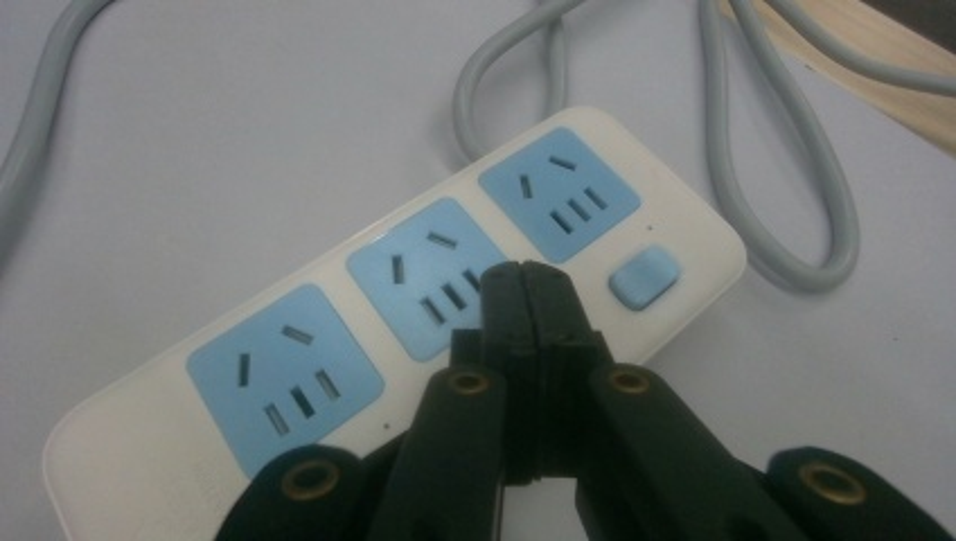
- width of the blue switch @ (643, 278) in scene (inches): 0.4
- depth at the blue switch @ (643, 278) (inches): 4.9
